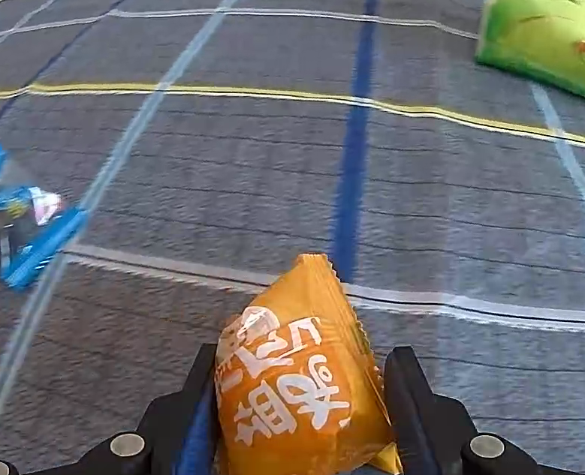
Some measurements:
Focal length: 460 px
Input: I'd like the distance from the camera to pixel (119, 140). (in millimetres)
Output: 204
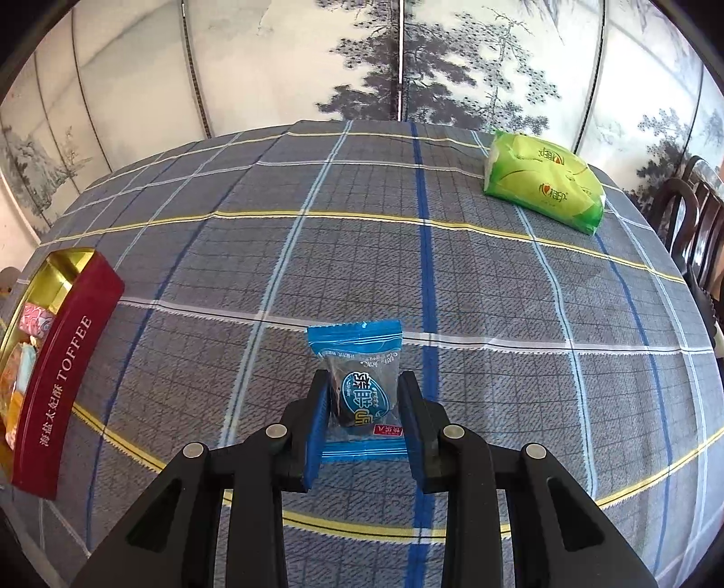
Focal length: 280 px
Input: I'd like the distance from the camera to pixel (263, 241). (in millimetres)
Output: 211
